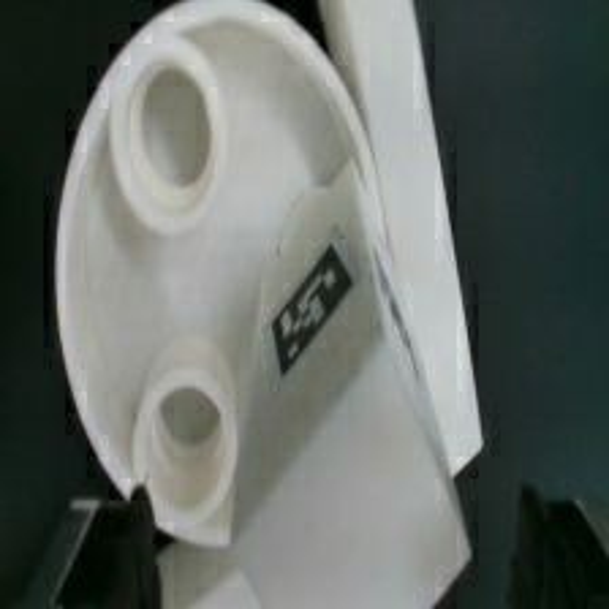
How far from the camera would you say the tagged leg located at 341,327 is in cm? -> 9
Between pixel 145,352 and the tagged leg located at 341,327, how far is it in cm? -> 9
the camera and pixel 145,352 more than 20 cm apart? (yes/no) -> no
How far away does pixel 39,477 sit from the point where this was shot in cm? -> 16
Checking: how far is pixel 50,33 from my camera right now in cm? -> 14
